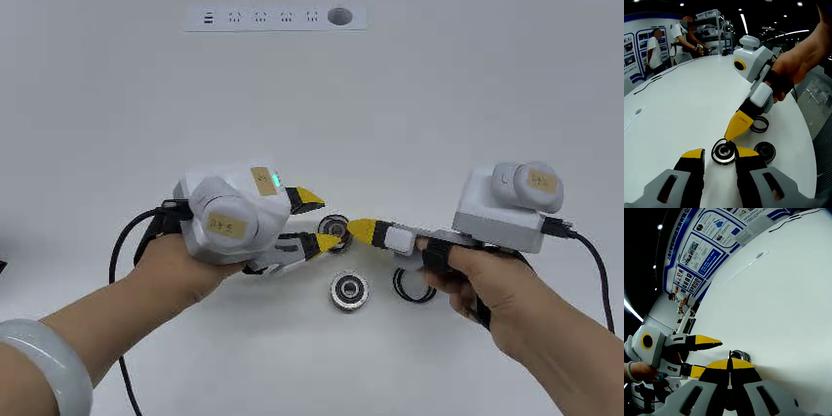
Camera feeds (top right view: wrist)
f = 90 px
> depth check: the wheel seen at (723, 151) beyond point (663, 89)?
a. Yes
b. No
b. No
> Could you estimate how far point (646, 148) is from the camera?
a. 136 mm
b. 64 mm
a. 136 mm
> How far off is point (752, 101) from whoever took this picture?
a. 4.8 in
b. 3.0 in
a. 4.8 in
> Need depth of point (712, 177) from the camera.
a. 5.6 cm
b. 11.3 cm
b. 11.3 cm
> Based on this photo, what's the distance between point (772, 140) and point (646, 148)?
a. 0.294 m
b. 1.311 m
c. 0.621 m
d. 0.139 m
a. 0.294 m
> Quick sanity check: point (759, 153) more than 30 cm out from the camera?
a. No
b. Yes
a. No
